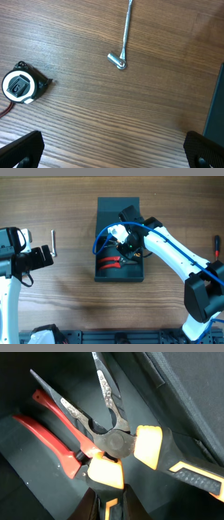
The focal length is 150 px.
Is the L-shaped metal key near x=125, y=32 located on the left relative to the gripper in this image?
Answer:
no
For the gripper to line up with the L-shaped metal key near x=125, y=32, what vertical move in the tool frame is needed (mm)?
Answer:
38 mm up
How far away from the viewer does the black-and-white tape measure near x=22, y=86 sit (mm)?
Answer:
221 mm
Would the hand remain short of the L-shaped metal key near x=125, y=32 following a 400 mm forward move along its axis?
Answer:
no
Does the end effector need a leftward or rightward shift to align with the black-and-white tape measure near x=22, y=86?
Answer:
left
